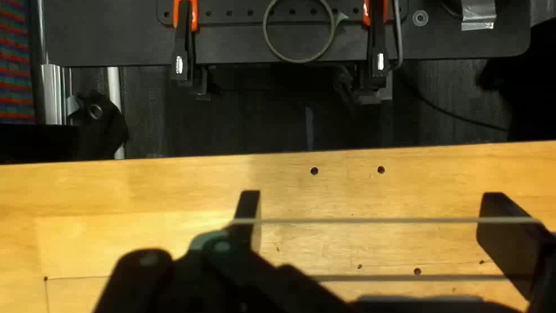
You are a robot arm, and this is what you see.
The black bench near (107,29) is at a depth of 22.4 in.
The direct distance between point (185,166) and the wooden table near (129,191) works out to 3.0 in.
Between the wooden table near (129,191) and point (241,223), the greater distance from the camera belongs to the wooden table near (129,191).
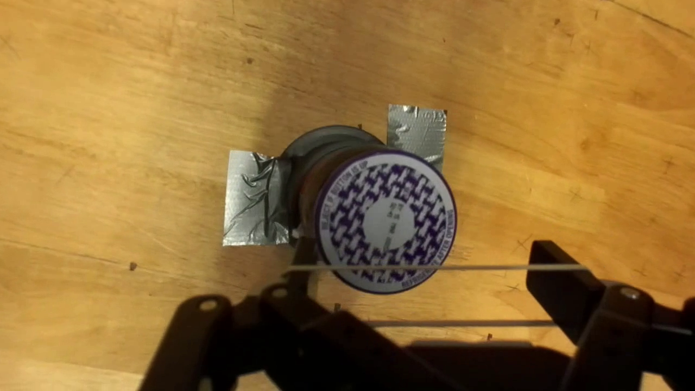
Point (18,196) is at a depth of 10.4 in.
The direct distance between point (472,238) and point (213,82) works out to 9.3 in.
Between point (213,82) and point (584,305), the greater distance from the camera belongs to point (213,82).
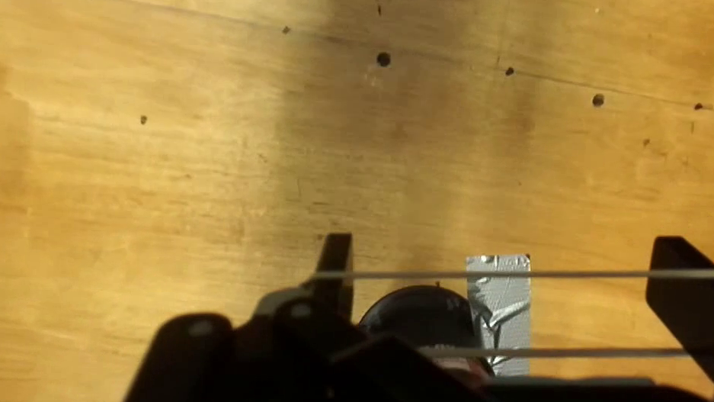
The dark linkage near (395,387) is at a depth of 3.4 in.
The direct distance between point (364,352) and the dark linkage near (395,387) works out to 0.4 in.
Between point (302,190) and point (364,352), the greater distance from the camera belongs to point (302,190).
